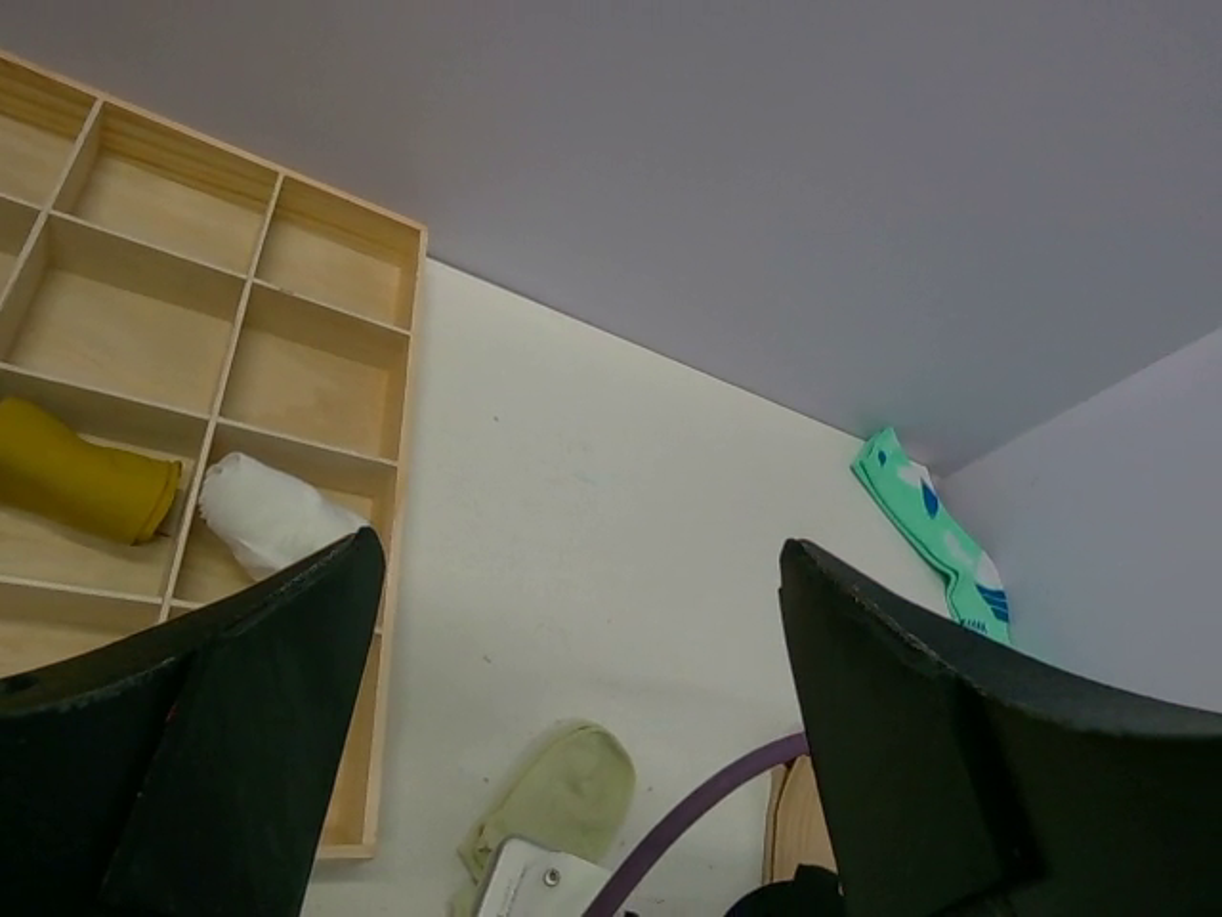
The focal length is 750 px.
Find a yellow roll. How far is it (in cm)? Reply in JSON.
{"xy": [107, 491], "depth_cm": 37.4}
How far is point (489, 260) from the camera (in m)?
0.65
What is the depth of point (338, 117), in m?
0.53
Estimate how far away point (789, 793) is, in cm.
56.4
